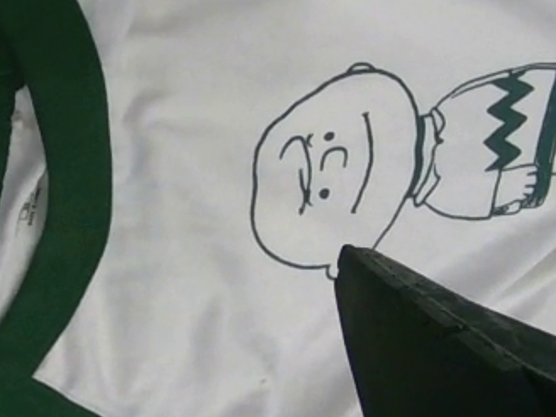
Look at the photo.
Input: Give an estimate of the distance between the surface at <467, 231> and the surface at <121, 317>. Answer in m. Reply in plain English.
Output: Close to 0.187 m.
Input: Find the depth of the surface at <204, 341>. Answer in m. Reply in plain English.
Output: That's 0.325 m.
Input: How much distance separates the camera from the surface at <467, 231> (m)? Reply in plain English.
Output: The depth is 0.393 m.
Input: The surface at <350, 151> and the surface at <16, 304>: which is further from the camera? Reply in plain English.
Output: That's the surface at <350, 151>.
